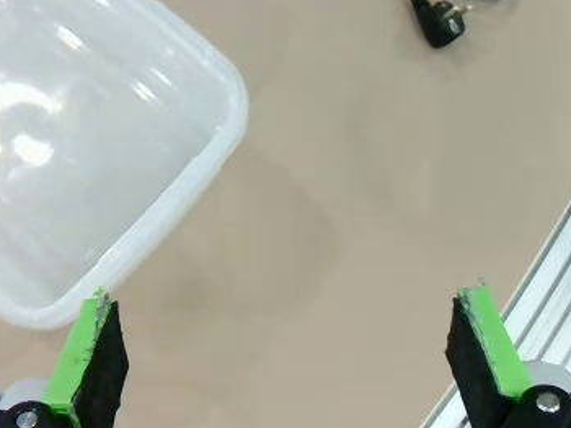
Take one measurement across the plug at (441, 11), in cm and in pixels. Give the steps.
Real size: about 3.7 cm
Endpoints: (418, 24), (455, 5)
Size in pixels = sqrt((455 - 418)^2 + (24 - 5)^2) = 42 px
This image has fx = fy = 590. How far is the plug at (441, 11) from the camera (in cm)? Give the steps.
Depth = focal length * real size / size in pixels = 590 * 3.7 / 42 = 52.0 cm
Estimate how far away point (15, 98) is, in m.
0.474
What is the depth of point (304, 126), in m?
0.486
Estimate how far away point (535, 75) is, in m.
0.524
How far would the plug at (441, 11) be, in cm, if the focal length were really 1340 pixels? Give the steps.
Depth = focal length * real size / size in pixels = 1340 * 3.7 / 42 = 118.0 cm
